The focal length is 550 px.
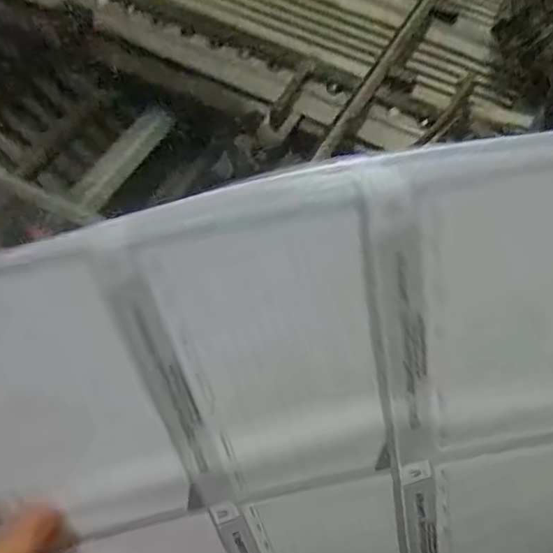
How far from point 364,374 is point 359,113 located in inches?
22.51

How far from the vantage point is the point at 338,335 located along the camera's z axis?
0.253m

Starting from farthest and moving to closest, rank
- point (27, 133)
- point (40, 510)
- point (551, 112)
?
point (27, 133), point (551, 112), point (40, 510)

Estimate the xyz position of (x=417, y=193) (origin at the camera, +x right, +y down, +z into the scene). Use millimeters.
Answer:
(57, -30, 227)

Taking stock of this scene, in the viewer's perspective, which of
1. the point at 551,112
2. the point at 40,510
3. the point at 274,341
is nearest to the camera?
the point at 274,341

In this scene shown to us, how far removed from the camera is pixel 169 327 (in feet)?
0.824

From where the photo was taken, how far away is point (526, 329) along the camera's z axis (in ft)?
0.837

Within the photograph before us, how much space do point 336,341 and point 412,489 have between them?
0.388ft

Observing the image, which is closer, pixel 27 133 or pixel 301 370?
pixel 301 370

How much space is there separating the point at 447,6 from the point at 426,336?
0.769m

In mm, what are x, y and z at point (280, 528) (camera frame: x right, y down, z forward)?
(2, 153, 313)

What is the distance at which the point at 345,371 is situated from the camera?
261mm

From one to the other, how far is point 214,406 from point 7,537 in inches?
5.03

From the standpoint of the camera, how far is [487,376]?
0.265 m

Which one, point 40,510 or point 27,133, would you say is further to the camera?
point 27,133

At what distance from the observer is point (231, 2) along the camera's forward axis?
909mm

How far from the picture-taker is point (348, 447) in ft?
0.935

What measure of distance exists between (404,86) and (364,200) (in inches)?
23.67

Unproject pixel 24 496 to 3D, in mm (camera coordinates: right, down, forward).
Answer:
(-126, 113, 281)

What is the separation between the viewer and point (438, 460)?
0.289 metres

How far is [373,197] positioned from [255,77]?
2.035ft

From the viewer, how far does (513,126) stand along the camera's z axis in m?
0.744

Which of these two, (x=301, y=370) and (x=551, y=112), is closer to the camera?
(x=301, y=370)
